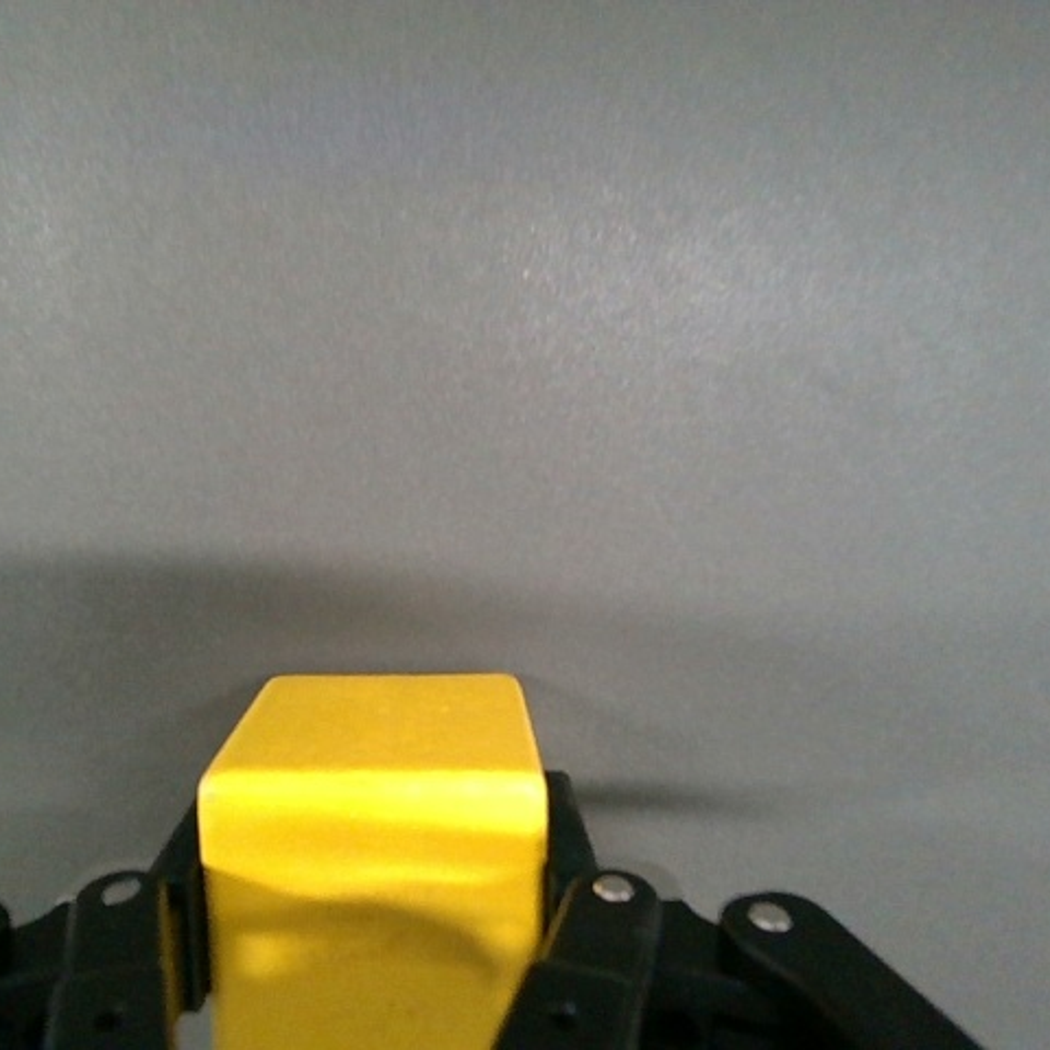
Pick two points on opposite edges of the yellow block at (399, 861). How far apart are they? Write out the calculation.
Physical size ≈ 4.8 cm
Endpoints: (204, 861), (543, 861)
Size in the image = 543 − 204 = 339 px
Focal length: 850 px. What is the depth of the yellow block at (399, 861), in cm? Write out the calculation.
Distance = focal length × physical size ÷ size in the image = 850 × 4.8 ÷ 339 = 12.0 cm
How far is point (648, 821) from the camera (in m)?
0.179
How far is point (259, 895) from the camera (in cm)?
12.1
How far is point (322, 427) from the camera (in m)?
0.170
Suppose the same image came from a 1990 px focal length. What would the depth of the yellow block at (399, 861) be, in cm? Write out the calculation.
Distance = focal length × physical size ÷ size in the image = 1990 × 4.8 ÷ 339 = 28.2 cm
